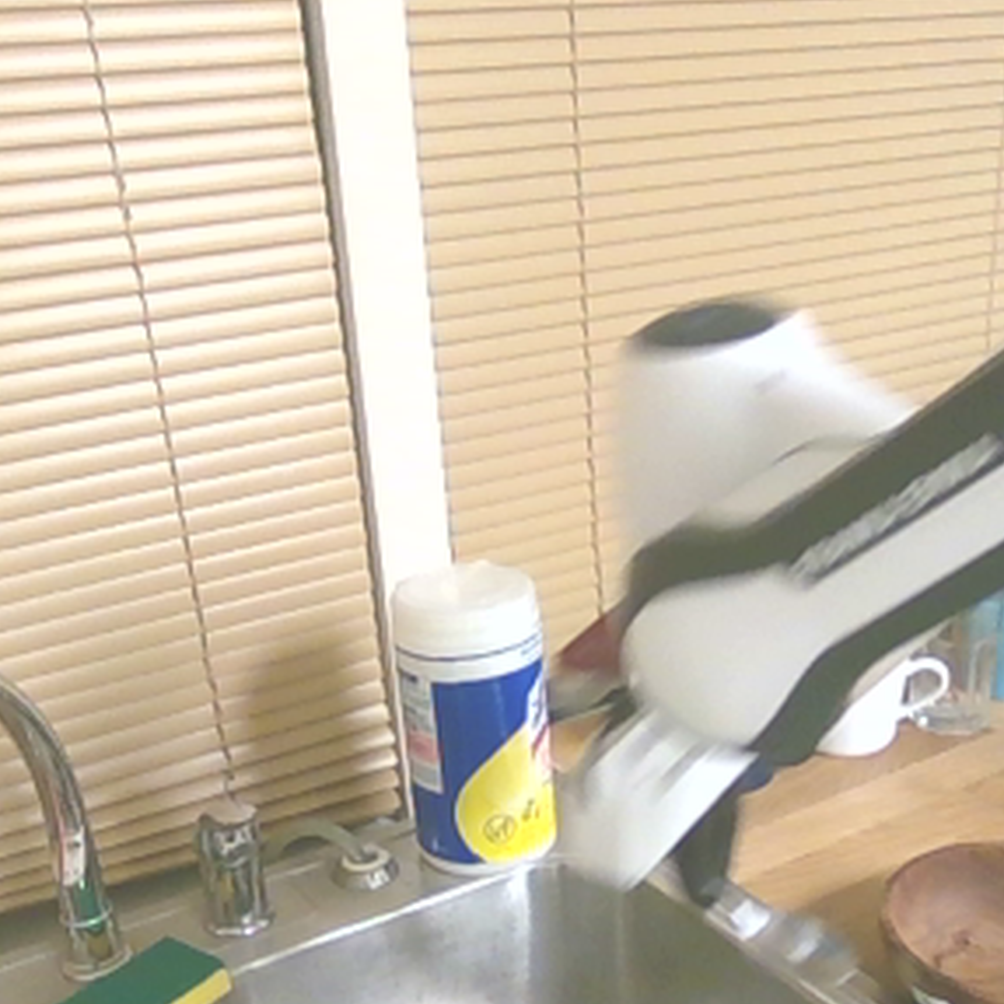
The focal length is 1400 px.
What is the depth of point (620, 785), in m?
0.653
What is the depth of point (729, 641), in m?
0.511
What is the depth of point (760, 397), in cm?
58.0
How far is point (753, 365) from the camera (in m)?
0.576
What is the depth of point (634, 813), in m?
0.657
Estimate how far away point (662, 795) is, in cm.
67.5
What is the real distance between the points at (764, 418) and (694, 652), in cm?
12.3
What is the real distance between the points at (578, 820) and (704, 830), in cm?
10.0
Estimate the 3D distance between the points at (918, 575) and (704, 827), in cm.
30.7
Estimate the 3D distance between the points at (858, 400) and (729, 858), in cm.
30.4
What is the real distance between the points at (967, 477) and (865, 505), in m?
0.036
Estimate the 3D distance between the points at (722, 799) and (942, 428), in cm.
34.5
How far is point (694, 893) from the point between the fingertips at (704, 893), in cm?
1.0
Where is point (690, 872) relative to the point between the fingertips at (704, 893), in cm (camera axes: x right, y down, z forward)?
-1.1, -1.5, -2.1
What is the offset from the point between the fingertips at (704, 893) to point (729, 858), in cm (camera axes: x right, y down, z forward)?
1.1, -2.3, -1.9
